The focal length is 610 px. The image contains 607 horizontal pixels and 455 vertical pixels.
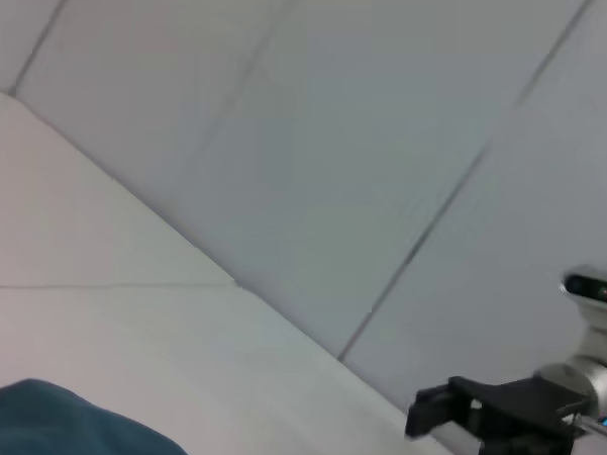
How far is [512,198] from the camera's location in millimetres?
799

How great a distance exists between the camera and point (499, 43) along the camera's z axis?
0.810 meters

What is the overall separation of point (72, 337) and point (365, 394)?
1.377ft

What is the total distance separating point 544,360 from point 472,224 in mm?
192

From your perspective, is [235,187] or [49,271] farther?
[235,187]

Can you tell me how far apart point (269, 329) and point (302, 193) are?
213 mm

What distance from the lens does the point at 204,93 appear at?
96.9cm

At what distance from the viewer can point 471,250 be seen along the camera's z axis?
0.817 meters

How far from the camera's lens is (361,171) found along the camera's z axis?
0.875 m

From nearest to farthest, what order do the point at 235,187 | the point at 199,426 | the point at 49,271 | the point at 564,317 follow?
the point at 199,426
the point at 49,271
the point at 564,317
the point at 235,187

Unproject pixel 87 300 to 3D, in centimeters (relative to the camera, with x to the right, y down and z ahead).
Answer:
(-20.3, 6.9, 57.9)

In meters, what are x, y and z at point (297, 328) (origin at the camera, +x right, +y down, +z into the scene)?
(-0.009, 0.147, 0.893)

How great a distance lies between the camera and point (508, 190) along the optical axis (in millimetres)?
802

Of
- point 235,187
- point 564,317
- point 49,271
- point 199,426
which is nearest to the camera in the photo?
point 199,426

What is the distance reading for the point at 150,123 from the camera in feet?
3.290

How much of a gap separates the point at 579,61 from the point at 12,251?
0.685 metres

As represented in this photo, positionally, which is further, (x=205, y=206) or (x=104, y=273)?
(x=205, y=206)

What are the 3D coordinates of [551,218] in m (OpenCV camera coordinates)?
(0.312, -0.011, 0.782)

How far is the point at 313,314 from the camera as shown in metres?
0.896

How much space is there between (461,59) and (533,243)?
26.0 centimetres

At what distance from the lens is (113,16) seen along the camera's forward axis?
1027mm

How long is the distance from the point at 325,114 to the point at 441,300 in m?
0.311

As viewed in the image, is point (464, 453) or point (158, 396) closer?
point (158, 396)
